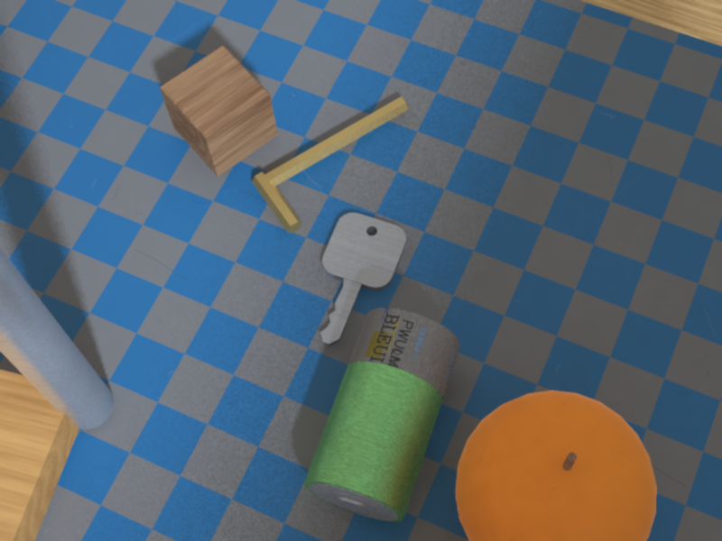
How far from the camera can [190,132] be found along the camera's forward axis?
394mm

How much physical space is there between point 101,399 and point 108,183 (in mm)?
93

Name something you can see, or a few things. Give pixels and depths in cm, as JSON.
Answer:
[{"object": "block", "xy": [220, 110], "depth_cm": 38.4}, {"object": "battery", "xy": [384, 415], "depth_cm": 32.9}]

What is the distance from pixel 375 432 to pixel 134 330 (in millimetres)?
104

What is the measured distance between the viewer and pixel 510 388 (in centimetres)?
36.6

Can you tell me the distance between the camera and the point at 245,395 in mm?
368

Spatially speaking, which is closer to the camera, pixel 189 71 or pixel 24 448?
pixel 24 448

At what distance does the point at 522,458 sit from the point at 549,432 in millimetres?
11

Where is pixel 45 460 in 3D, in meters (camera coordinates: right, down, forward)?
(-0.101, 0.061, 0.341)

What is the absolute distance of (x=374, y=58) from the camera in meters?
0.43

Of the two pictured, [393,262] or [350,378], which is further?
[393,262]

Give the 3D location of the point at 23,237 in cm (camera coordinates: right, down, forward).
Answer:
(-12.6, -1.2, 39.7)

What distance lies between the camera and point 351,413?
332 mm

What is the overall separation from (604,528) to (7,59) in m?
0.30

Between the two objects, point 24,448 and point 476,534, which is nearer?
point 476,534

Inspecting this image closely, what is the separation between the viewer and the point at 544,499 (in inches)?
11.63

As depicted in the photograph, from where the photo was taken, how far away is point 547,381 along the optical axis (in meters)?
0.37

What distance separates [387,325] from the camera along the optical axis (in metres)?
0.34
